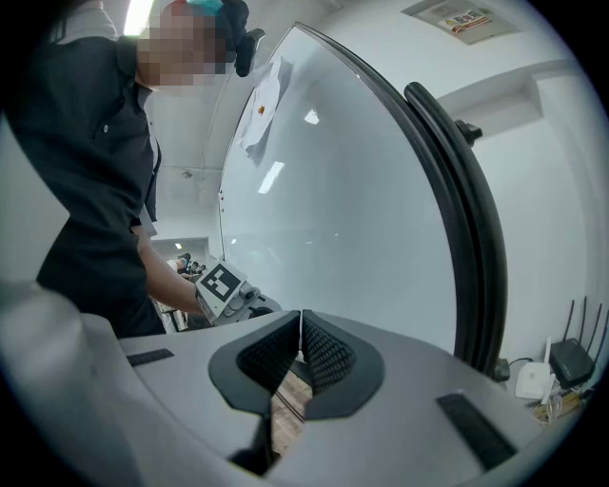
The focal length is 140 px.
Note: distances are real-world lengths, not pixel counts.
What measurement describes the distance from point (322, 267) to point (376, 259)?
3.28 inches

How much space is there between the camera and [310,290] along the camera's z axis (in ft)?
0.754

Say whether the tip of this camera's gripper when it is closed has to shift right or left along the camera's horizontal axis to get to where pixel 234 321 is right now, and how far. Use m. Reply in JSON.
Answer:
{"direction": "left", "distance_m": 0.112}

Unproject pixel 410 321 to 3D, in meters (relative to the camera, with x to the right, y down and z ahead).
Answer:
(0.104, 0.078, 0.112)

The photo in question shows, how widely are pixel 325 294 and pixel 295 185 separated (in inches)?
7.15

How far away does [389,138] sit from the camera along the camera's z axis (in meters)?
0.109

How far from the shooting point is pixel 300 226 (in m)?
0.236

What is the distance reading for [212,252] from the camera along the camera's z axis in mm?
3399

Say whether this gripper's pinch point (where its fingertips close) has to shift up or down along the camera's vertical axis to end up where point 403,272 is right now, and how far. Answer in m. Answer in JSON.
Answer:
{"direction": "up", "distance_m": 0.025}

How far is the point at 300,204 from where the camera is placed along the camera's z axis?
9.04 inches

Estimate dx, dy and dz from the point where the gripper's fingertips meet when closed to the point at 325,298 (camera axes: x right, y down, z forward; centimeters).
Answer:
(3.9, 2.9, 9.7)

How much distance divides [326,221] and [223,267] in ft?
0.640

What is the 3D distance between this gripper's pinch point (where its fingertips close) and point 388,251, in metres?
0.102

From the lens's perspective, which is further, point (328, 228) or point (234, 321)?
point (234, 321)

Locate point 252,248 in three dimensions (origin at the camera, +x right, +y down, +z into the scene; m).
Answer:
(-0.164, 0.020, 0.439)

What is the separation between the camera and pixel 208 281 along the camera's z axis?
0.672 ft

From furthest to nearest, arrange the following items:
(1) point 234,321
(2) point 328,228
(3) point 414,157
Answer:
(1) point 234,321 → (2) point 328,228 → (3) point 414,157

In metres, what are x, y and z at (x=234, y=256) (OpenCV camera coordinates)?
(-0.359, 0.071, 0.694)

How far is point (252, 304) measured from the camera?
0.248 metres

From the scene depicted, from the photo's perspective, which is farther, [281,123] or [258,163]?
[258,163]

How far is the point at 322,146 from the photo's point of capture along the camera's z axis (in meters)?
0.177

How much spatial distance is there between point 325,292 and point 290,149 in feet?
0.825

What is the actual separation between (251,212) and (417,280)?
0.426 m

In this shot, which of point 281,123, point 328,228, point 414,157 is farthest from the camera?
point 281,123

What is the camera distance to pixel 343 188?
0.531ft

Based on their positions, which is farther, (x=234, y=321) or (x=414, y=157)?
(x=234, y=321)

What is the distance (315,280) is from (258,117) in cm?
48.5
